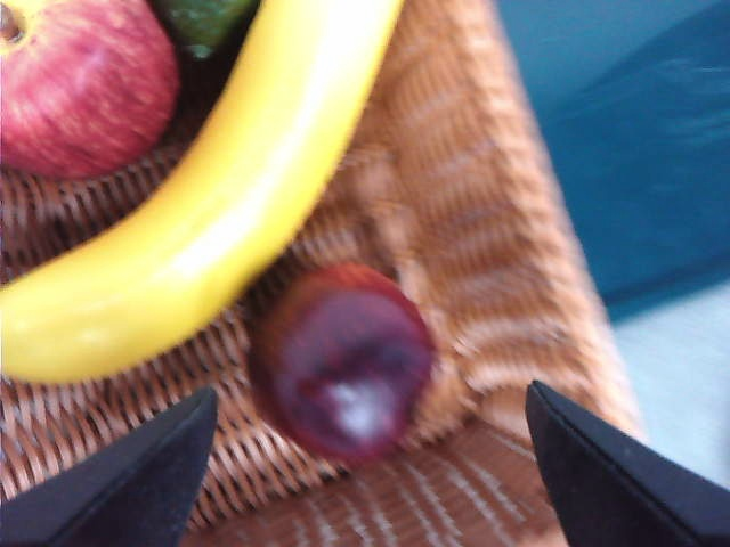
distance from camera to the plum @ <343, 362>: 14.6cm.
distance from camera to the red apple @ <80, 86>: 14.0cm.
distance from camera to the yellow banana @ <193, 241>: 15.8cm.
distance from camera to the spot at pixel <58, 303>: 13.7cm.
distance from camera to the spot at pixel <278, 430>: 15.7cm.
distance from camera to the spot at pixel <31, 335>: 13.4cm.
